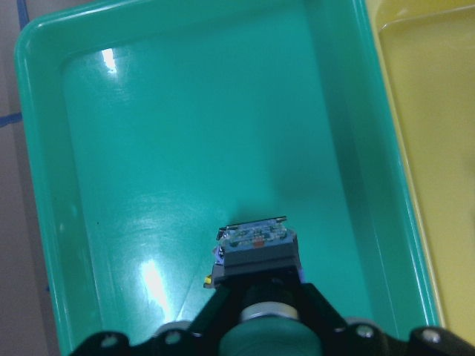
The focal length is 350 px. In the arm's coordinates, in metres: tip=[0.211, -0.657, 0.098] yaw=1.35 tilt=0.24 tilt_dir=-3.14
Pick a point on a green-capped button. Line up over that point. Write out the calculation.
Green-capped button: pixel (257, 249)
Spot straight below the gripper: (263, 272)
Offset right in the image ≈ -0.003 m
Offset up in the image ≈ 0.025 m
Image right, in the arm's axes = (cos(yaw), sin(yaw)) = (cos(1.35), sin(1.35)) = (0.219, 0.976)
Image up, in the arm's axes = (-sin(yaw), cos(yaw)) = (-0.976, 0.219)
Move = offset right × image right + offset up × image up = -0.003 × (0.219, 0.976) + 0.025 × (-0.976, 0.219) = (-0.025, 0.003) m
New position = tip + move = (0.211, -0.657) + (-0.025, 0.003) = (0.186, -0.654) m
Length of the move = √((-0.025)² + 0.003²) = 0.025 m
Already lined up (within 0.02 m)? 0.025 ≥ 0.02, so no
